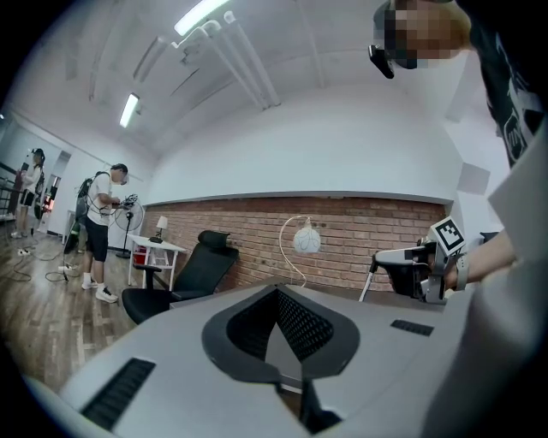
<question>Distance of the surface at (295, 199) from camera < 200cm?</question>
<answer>yes</answer>
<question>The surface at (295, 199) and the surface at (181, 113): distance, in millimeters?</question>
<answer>about 2927mm</answer>
